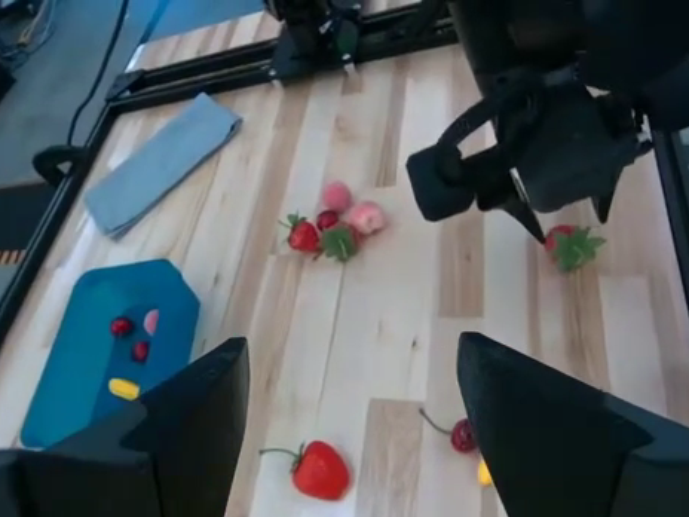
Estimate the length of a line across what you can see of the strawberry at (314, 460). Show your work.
Real span ≈ 3.7 cm
Opposite edges: (294, 481), (329, 446)
Span in pixels = √((329 − 294)² + (481 − 446)²) = 49 px
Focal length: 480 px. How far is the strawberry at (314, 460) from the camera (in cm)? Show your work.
Depth = focal length × real span ÷ span in pixels = 480 × 3.7 ÷ 49 = 36.2 cm
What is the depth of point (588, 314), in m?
0.373
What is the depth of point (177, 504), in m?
0.065
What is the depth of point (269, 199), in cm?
56.8
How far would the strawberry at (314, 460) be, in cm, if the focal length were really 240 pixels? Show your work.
Depth = focal length × real span ÷ span in pixels = 240 × 3.7 ÷ 49 = 18.1 cm
